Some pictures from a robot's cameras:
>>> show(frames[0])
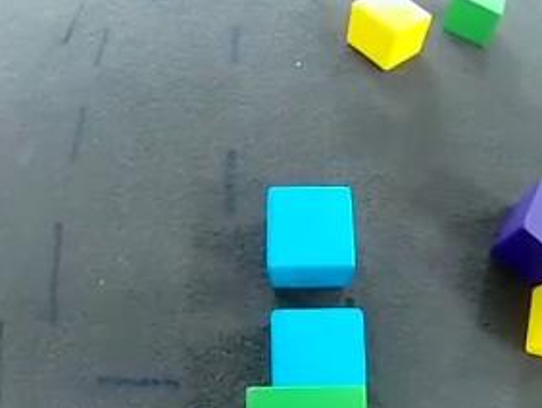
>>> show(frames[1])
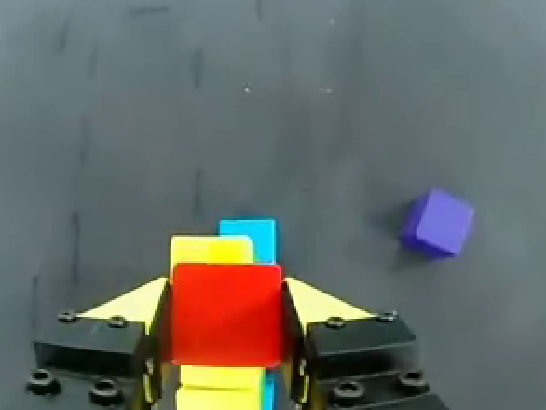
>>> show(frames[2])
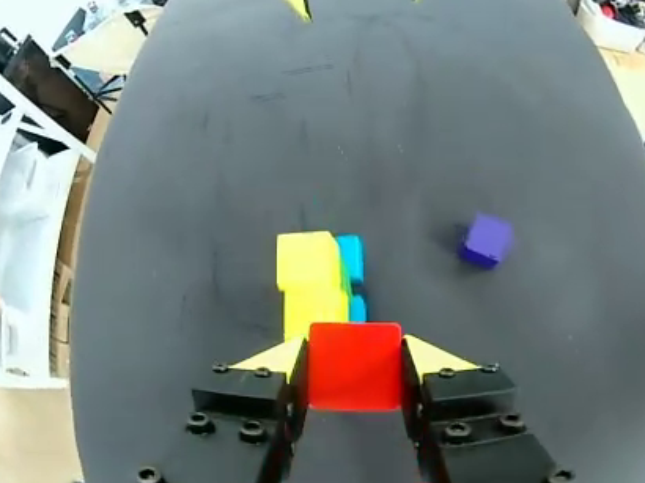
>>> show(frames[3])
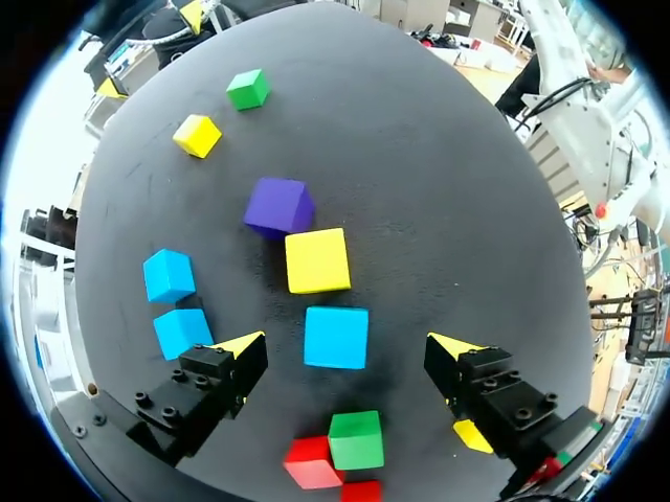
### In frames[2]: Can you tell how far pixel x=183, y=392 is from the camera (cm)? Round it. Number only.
26

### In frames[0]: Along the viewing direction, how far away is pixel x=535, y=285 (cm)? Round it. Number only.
15

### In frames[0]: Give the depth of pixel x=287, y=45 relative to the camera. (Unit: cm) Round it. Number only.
22

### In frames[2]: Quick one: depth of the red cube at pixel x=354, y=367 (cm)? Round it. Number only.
10

